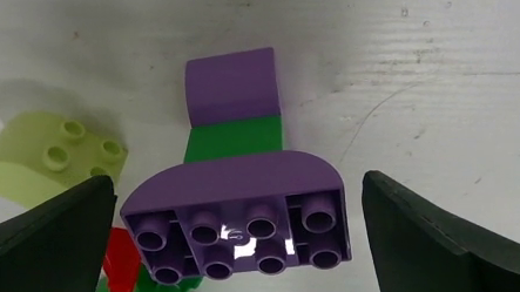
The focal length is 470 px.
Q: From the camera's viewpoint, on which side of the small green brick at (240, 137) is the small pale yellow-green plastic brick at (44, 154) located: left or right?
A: left
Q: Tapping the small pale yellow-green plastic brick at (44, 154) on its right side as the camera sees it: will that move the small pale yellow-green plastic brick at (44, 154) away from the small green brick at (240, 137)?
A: yes
